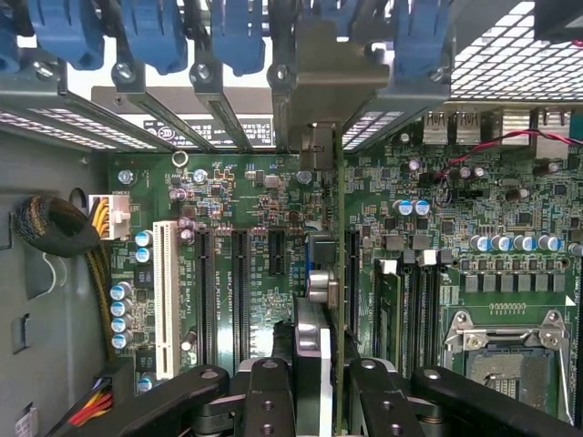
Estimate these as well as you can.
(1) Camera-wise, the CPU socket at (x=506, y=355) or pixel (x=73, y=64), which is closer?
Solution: pixel (x=73, y=64)
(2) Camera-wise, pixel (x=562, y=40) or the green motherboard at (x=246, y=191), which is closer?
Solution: pixel (x=562, y=40)
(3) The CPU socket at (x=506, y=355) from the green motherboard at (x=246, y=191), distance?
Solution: 17.9 cm
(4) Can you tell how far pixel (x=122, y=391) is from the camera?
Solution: 19.0 cm
